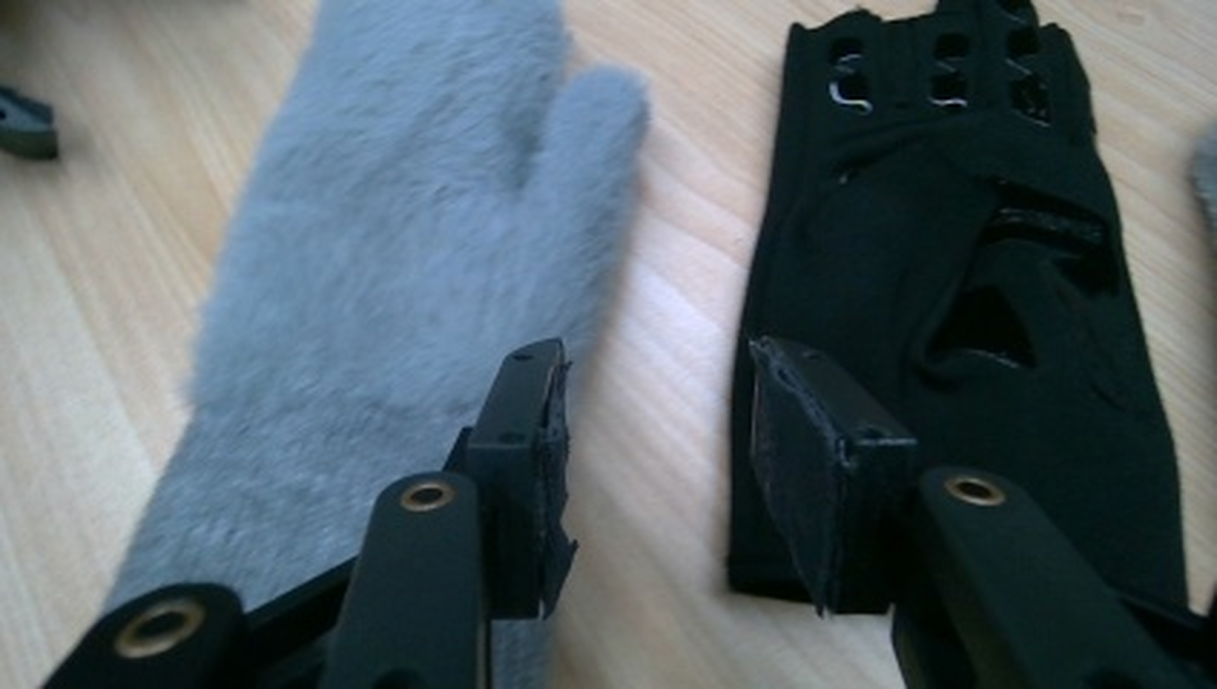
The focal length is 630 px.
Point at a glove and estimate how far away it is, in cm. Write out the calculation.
Position in the image: (940, 271)
Opposite edges: (746, 296), (1134, 303)
Span in pixels = sqrt((1134 - 746)^2 + (303 - 296)^2) = 388 px
Real span: about 10.1 cm
Distance = focal length * real span / span in pixels = 630 * 10.1 / 388 = 16.4 cm
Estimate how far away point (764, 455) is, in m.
0.10
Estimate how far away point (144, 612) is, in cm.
5.5
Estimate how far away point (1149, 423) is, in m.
0.14
